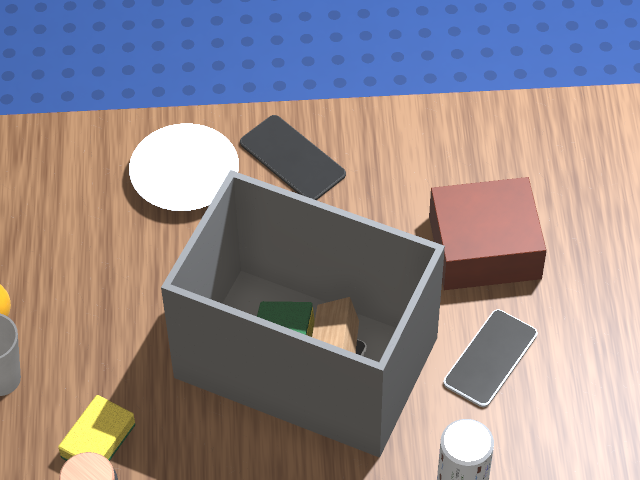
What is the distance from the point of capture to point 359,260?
7.920 ft

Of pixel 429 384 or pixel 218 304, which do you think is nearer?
pixel 218 304

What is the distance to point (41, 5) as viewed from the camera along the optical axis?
3.738 meters

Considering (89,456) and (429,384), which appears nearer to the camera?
(89,456)

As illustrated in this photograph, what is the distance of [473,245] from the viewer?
2501mm

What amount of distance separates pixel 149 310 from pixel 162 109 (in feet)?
1.165

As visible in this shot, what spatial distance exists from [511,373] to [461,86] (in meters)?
1.236

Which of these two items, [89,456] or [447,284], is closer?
[89,456]

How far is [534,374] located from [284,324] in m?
0.342

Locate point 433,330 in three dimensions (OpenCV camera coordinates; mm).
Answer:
(151, 121, 2452)

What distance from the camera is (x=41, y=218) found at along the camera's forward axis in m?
2.622

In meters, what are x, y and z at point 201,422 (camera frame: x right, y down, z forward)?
(-0.156, 0.241, 2.429)

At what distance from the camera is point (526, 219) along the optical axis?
252.5cm

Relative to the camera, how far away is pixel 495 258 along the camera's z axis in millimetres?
2496

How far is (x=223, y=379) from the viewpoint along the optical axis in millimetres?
2411

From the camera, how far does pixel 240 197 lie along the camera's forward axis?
7.930ft

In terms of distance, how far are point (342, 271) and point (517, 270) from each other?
0.253 meters
